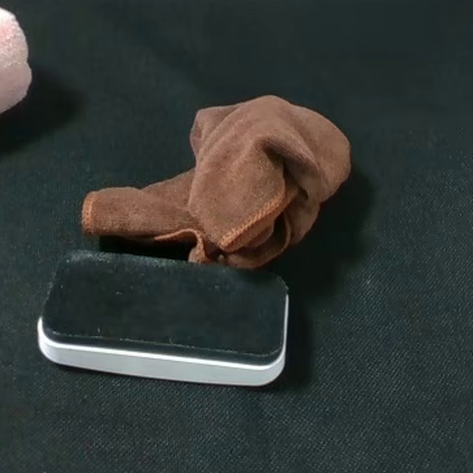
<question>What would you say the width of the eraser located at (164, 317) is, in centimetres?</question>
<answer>6.3 cm</answer>
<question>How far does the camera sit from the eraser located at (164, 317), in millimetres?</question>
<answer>409 mm</answer>
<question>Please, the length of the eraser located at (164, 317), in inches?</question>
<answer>4.9 in</answer>
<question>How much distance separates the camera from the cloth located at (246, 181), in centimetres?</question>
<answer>41.4 cm</answer>
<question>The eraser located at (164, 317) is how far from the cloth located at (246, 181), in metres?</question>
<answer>0.082 m</answer>
